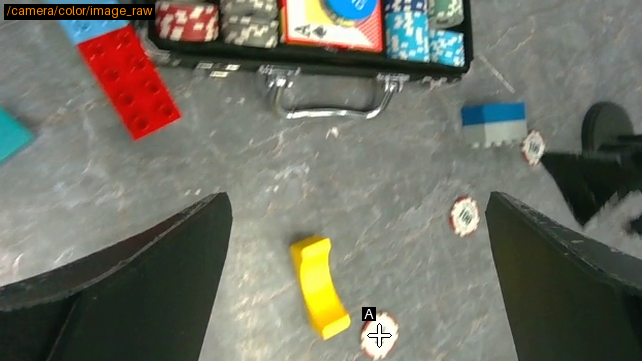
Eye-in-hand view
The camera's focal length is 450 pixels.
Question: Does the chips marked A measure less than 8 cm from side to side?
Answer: yes

